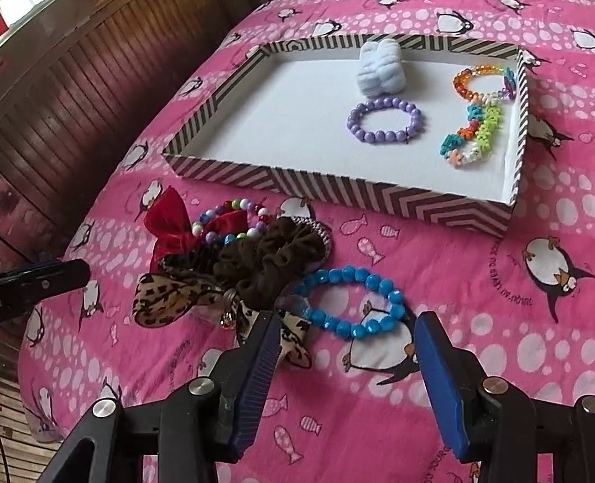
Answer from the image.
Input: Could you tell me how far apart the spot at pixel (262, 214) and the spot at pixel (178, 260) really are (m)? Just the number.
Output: 0.076
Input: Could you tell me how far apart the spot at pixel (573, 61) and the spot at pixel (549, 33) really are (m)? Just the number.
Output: 0.062
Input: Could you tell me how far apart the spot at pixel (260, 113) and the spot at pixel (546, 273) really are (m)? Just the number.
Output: 0.329
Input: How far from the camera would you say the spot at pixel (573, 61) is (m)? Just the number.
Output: 0.259
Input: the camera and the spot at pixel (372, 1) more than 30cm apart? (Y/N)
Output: Y
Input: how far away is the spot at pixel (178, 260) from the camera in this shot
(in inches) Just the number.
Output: 9.7
